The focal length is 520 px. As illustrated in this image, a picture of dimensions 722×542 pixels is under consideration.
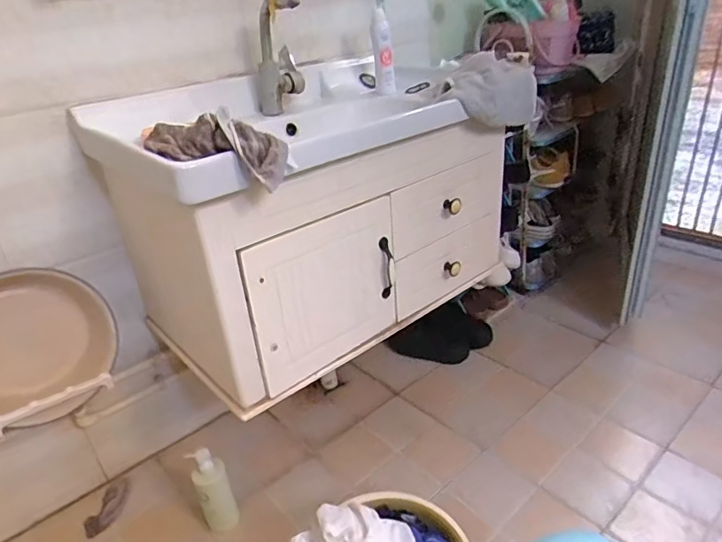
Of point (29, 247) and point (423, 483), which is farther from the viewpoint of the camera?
point (423, 483)

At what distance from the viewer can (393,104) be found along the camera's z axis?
49.66 inches

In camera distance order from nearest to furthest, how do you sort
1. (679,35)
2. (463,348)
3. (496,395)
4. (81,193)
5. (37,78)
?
(37,78) → (81,193) → (679,35) → (496,395) → (463,348)

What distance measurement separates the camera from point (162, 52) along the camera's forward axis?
3.456 feet

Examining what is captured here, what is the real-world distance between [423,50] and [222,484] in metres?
1.255

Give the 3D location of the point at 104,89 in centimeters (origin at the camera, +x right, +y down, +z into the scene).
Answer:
(-50.1, -35.4, 100.9)

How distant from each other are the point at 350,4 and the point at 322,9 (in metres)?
0.076

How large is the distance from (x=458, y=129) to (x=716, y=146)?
1.293 metres

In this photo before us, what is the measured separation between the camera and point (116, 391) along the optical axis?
1.234m

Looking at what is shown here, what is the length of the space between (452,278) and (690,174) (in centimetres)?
127.8

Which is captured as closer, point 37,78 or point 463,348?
point 37,78

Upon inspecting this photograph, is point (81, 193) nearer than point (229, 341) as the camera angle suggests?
No

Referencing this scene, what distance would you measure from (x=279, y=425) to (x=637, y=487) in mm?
886

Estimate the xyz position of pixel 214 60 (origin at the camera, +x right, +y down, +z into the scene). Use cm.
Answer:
(-31.0, -44.6, 109.8)

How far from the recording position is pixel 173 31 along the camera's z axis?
1.054 metres

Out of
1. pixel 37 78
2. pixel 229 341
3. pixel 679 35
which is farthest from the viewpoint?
pixel 679 35

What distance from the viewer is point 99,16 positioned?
97.1 centimetres

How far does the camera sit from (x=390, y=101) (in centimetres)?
126.6

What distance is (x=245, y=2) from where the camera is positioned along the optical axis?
114.7cm

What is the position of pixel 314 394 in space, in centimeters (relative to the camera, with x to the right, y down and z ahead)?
(-13.5, 36.2, 151.6)

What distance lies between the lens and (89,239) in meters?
1.077

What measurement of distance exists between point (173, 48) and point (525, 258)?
1326 mm

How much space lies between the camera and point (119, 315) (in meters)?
1.138
